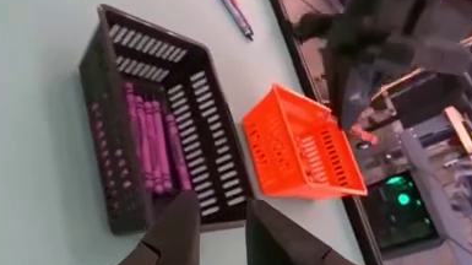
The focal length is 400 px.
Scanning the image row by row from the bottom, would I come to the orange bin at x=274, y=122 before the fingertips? No.
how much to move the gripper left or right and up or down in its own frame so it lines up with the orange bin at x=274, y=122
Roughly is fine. Move the gripper 7 cm to the right and 6 cm down.
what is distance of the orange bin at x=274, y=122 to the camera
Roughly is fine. 40 cm from the camera.
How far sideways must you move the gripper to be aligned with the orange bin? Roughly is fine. For the orange bin: 7 cm to the right.
